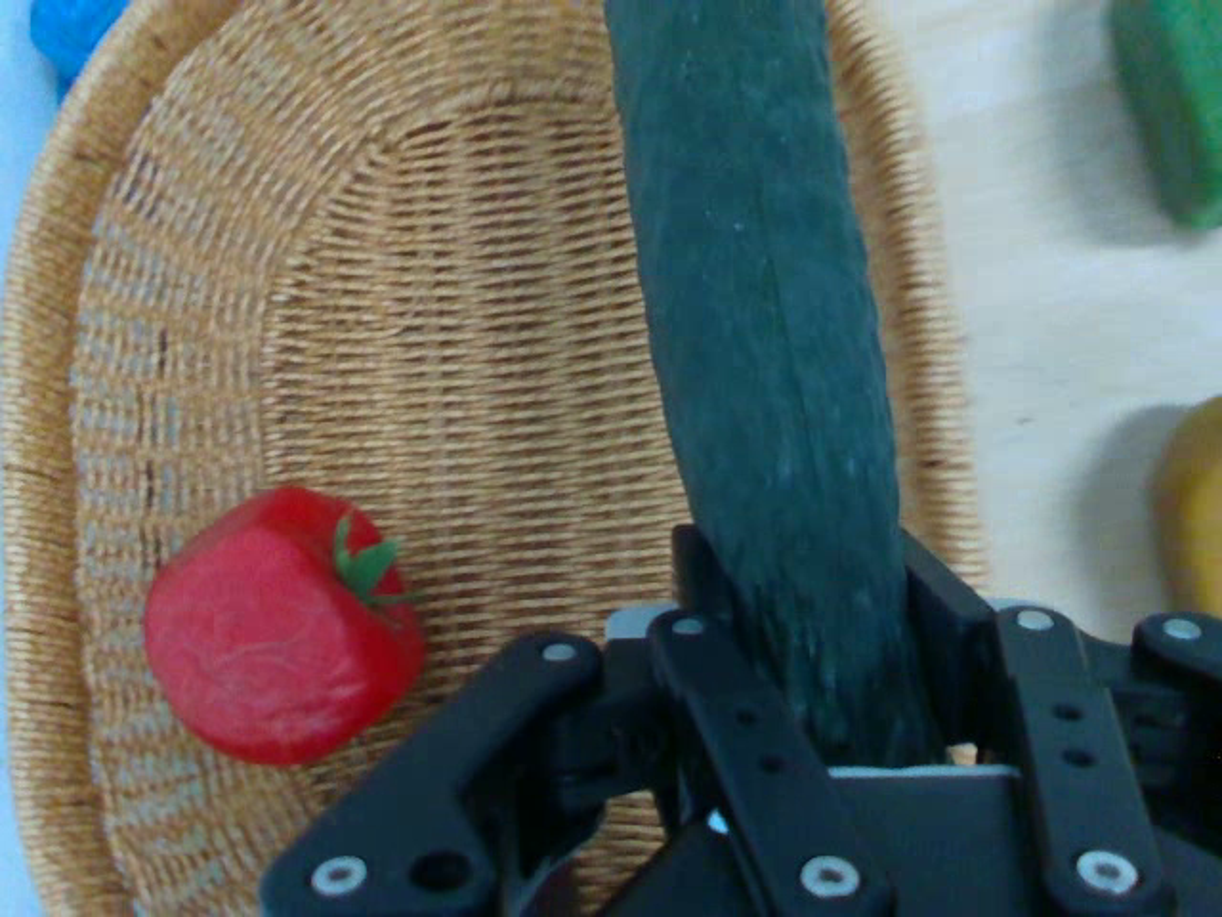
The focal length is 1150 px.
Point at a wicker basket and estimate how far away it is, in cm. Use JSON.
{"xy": [117, 285], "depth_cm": 36.8}
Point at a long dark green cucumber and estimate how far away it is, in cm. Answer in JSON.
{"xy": [764, 342], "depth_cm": 15.9}
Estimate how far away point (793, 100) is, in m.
0.167
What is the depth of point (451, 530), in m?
0.363
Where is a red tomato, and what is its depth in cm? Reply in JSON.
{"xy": [281, 627], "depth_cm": 30.6}
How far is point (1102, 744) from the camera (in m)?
0.108
